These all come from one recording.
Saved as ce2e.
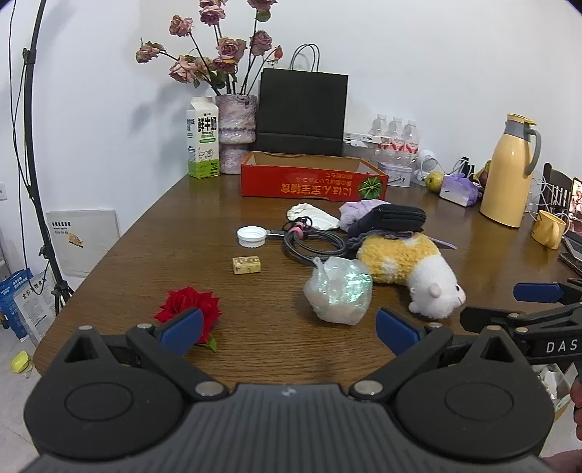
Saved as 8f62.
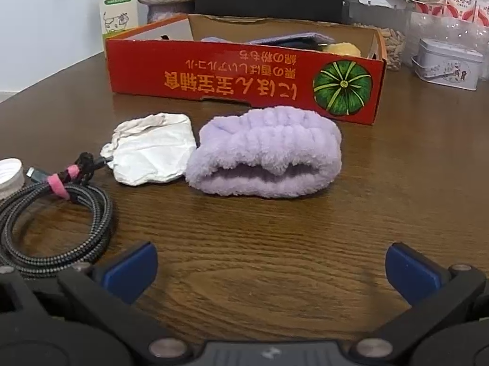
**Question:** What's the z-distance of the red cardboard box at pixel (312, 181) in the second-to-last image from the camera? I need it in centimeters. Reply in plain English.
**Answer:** The red cardboard box at pixel (312, 181) in the second-to-last image has a depth from the camera of 56.5 cm.

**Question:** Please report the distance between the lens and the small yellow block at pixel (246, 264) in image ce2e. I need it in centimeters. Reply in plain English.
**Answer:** The small yellow block at pixel (246, 264) in image ce2e has a depth from the camera of 31.2 cm.

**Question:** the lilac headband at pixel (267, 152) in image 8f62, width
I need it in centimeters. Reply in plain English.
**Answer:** To fit around the lilac headband at pixel (267, 152) in image 8f62, the fingers should spread 6.1 cm.

